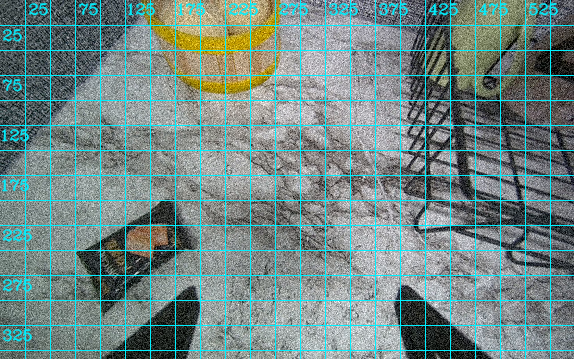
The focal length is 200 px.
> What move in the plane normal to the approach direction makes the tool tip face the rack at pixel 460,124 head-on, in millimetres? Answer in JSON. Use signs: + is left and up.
{"left_mm": -106, "up_mm": 62}
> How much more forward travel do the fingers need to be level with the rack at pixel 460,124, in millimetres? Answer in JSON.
{"answer_mm": 67}
